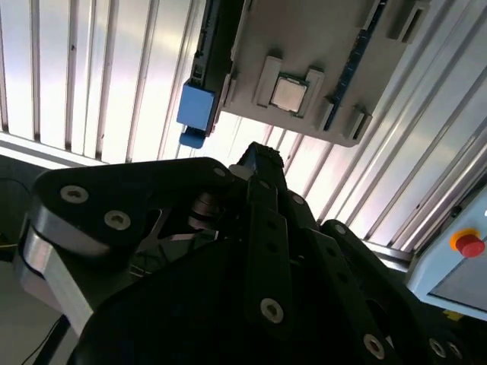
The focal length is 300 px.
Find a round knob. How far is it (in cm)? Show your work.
Pixel: (470, 246)
Edges: (461, 254), (477, 238)
Apparent span = √((477 - 461)² + (254 - 238)²) = 23 px
Physical span ≈ 2.8 cm
Distance from the camera = focal length × physical span / apparent span = 300 × 2.8 / 23 = 36.5 cm
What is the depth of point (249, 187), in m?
0.115
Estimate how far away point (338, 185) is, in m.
0.408
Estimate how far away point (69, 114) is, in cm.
37.4
